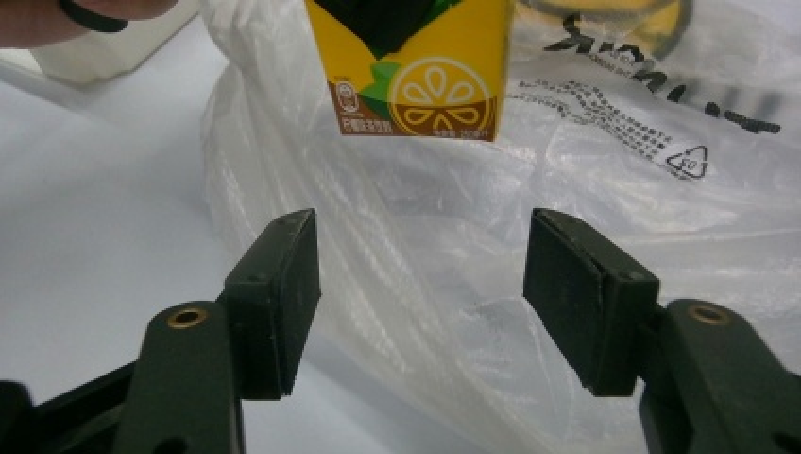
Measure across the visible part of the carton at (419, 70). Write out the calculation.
Physical size ≈ 6.2 cm
Opposite edges: (323, 70), (505, 70)
Size in the image = 505 − 323 = 182 px
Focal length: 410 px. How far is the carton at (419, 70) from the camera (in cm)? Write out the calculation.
Depth = focal length × physical size ÷ size in the image = 410 × 6.2 ÷ 182 = 14.0 cm
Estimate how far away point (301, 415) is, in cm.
16.3
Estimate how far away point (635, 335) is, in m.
0.071
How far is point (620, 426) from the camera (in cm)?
13.5
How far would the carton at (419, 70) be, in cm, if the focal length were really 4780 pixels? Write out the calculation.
Depth = focal length × physical size ÷ size in the image = 4780 × 6.2 ÷ 182 = 162.8 cm
